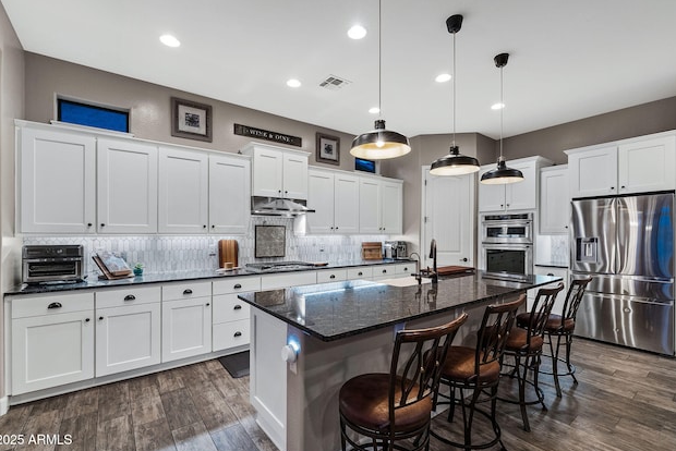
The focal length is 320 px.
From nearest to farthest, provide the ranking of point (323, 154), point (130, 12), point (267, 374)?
point (267, 374), point (130, 12), point (323, 154)

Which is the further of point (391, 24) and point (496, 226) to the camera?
point (496, 226)

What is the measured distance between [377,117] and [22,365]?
4752 mm

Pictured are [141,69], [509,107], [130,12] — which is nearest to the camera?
[130,12]

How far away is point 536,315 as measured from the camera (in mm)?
2502

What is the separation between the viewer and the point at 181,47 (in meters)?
3.04

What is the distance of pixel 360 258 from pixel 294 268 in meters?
1.83

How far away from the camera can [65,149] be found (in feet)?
9.85

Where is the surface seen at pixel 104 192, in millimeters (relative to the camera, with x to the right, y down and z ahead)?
(-2315, -327, 3181)

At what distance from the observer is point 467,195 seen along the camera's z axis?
17.7 ft

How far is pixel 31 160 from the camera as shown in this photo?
284 centimetres

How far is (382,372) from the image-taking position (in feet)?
6.88

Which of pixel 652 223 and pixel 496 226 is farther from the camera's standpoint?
pixel 496 226

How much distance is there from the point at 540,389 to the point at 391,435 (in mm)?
2170

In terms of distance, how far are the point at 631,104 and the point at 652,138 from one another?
814 millimetres

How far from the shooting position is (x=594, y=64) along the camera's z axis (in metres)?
3.29

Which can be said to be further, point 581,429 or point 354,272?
point 354,272

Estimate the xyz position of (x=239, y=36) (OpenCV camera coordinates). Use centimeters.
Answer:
(-88, -169, 287)

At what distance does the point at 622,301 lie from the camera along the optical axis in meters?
3.87

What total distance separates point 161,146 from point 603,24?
434 centimetres

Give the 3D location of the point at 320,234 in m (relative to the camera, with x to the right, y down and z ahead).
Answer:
(-0.28, 0.15, 4.94)

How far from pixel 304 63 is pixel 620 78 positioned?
3.58 meters

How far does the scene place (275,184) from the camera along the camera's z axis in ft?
14.1
